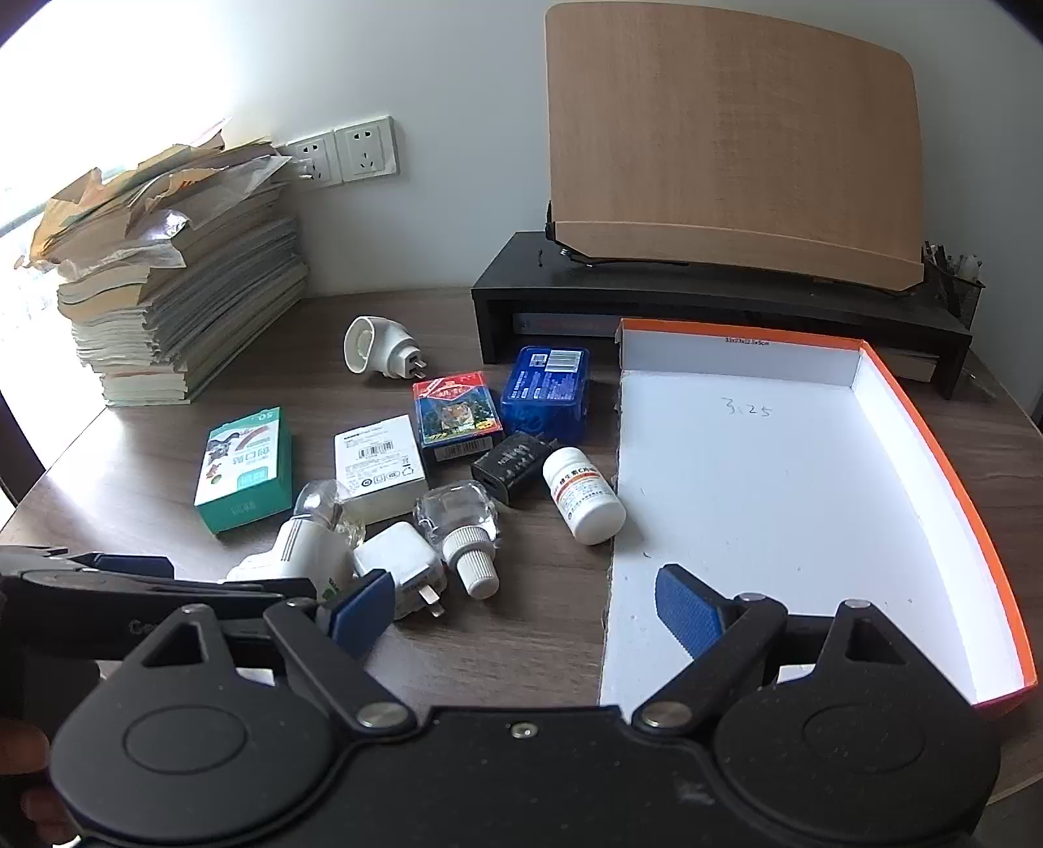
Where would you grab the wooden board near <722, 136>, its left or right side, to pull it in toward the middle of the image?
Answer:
Left
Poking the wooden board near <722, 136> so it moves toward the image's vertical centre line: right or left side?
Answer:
Right
